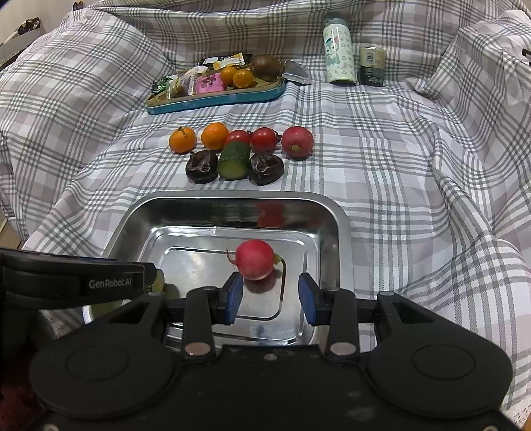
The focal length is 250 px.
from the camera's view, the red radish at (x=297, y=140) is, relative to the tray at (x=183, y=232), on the right.
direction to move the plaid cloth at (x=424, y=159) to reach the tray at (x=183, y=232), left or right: left
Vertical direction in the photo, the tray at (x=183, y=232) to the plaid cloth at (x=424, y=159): up.
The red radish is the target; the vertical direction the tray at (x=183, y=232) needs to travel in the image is up.
